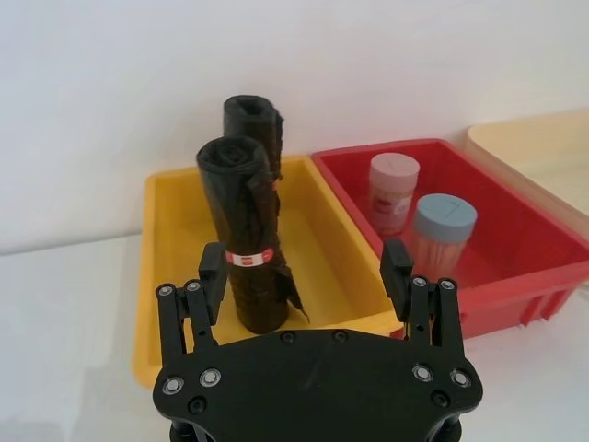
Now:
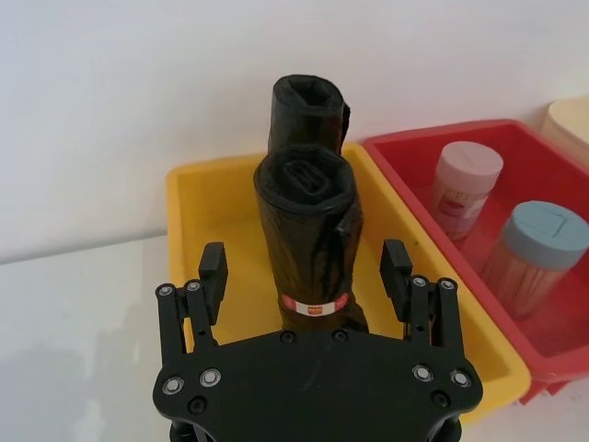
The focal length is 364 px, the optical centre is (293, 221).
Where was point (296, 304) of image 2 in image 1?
[233, 256]
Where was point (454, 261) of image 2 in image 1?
[370, 238]
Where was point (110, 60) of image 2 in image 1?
[102, 85]
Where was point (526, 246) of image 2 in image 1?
[427, 225]
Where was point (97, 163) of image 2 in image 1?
[88, 168]
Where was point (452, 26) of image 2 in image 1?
[374, 63]
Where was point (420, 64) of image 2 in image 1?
[352, 92]
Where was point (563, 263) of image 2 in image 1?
[455, 238]
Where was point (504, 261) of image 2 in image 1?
[416, 241]
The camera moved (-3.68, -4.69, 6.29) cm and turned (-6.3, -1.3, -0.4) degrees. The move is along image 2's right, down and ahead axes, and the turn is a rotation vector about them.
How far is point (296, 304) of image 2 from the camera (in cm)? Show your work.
Same point in image 1: (233, 256)
Lens distortion: small
Without the rotation = (233, 256) rotated by (6.3, 1.3, 0.4) degrees = (242, 215)
Parallax in y = 215 − 304 = -89 px
Pixels from centre = 215 − 221 = -6 px
Depth = (focal length × move down − pixels from centre × move ahead) / parallax = (364 × (-4.69) − (-6) × 6.29) / (-89) = (-1707.16 − (-37.74)) / (-89) = -1669.42 / (-89) = 18.8 cm
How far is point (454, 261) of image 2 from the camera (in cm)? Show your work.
Same point in image 1: (370, 238)
Lens distortion: small
Without the rotation = (370, 238) rotated by (6.3, 1.3, 0.4) degrees = (379, 198)
Parallax in x = 379 − 454 = -75 px
Pixels from centre = 379 − 293 = 86 px
Depth = (focal length × move right − pixels from centre × move ahead) / parallax = (364 × (-3.68) − 86 × 6.29) / (-75) = (-1339.52 − 540.94) / (-75) = -1880.46 / (-75) = 25.1 cm
